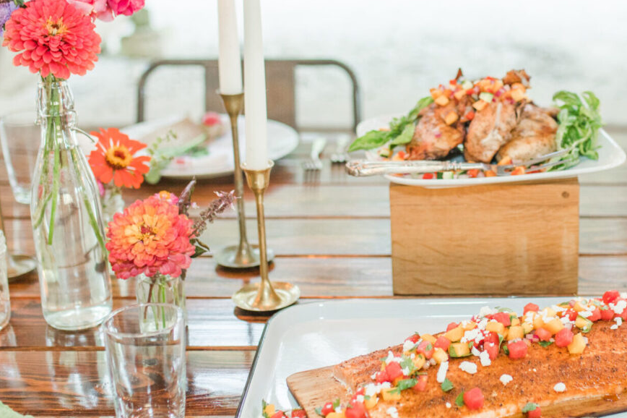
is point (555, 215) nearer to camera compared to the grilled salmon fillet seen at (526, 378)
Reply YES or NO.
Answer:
NO.
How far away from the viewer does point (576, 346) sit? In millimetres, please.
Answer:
1046
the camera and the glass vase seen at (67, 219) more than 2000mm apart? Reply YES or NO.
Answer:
NO.
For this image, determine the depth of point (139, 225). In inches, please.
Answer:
41.6
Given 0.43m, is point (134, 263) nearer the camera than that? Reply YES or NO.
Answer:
NO.
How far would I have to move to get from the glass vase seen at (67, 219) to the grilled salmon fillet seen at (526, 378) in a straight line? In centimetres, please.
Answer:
43.4
